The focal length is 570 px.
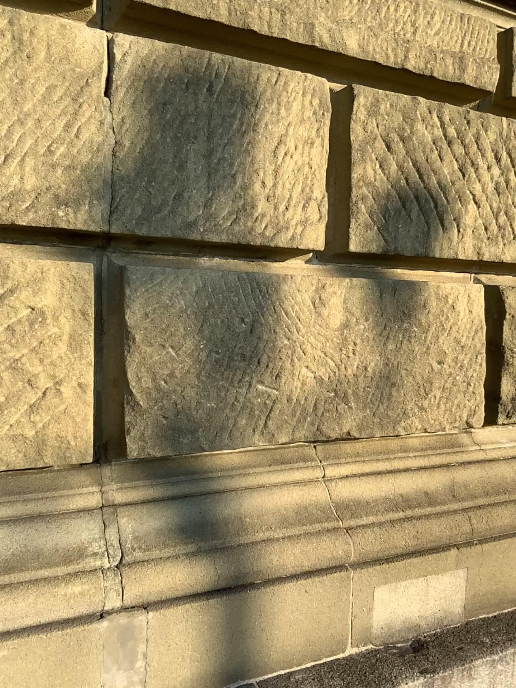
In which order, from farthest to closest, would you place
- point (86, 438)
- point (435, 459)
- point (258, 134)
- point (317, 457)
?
point (435, 459)
point (317, 457)
point (258, 134)
point (86, 438)

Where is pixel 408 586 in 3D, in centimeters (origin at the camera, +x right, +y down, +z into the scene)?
(41, 68, 156)

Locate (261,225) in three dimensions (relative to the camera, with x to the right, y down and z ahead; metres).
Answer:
(0.01, -0.27, 1.41)

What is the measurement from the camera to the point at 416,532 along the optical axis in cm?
157

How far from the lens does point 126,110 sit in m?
1.26

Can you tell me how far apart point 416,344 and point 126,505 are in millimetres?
914

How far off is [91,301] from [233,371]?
38 cm

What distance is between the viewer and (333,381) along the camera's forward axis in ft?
5.04

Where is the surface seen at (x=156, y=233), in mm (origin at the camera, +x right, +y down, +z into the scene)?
(-230, -233, 1302)

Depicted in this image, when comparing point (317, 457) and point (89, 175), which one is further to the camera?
point (317, 457)

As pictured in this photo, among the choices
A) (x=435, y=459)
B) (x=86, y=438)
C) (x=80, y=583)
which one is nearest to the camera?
(x=80, y=583)

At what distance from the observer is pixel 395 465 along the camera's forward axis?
1703 millimetres

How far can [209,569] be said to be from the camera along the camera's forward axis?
1.30 meters

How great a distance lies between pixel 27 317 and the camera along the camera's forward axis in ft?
3.89

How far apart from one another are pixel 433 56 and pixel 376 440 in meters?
1.12

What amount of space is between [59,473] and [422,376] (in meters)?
1.03

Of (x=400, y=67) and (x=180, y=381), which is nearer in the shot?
(x=180, y=381)

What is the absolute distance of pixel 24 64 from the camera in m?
1.17

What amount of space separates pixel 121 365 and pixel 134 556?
0.42 m

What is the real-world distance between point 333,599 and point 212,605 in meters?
0.34

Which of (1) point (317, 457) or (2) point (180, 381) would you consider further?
(1) point (317, 457)

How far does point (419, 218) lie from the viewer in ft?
5.33

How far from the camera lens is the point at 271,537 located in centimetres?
140
